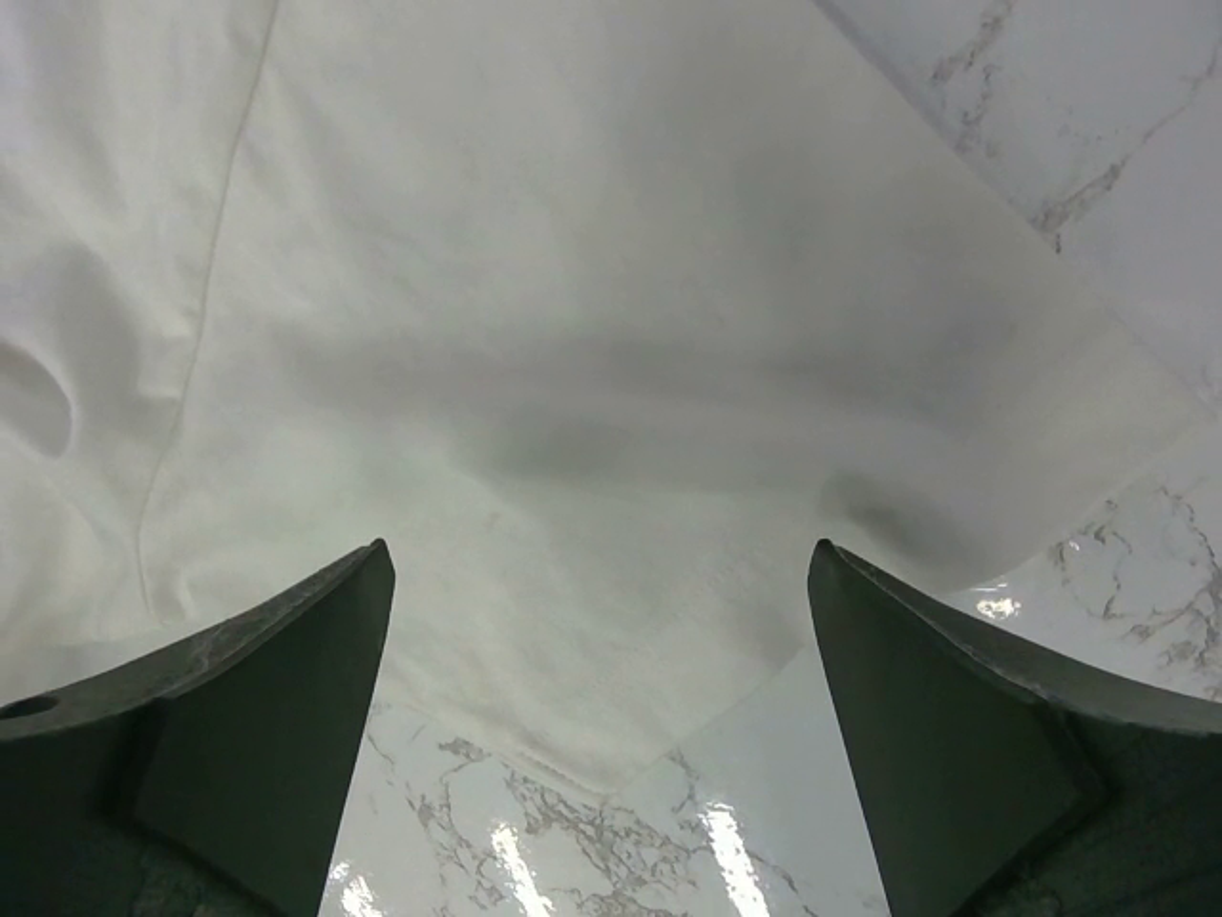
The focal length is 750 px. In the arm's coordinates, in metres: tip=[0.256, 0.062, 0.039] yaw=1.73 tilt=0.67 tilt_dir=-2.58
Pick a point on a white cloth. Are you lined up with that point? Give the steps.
White cloth: at (600, 304)
Going straight down, the gripper lands at: (636, 517)
Offset right in the image ≈ -0.008 m
Offset up in the image ≈ 0.049 m
Image right, in the arm's axes = (cos(yaw), sin(yaw)) = (cos(1.73), sin(1.73)) = (-0.159, 0.987)
Image up, in the arm's axes = (-sin(yaw), cos(yaw)) = (-0.987, -0.159)
Move = offset right * image right + offset up * image up = -0.008 * (-0.159, 0.987) + 0.049 * (-0.987, -0.159) = (-0.047, -0.016) m
Goal = tip + move = (0.256, 0.062) + (-0.047, -0.016) = (0.209, 0.046) m
Distance to move = sqrt((-0.047)^2 + (-0.016)^2) = 0.050 m
Lined up (within 0.02 m)? 0.050 >= 0.02, so no
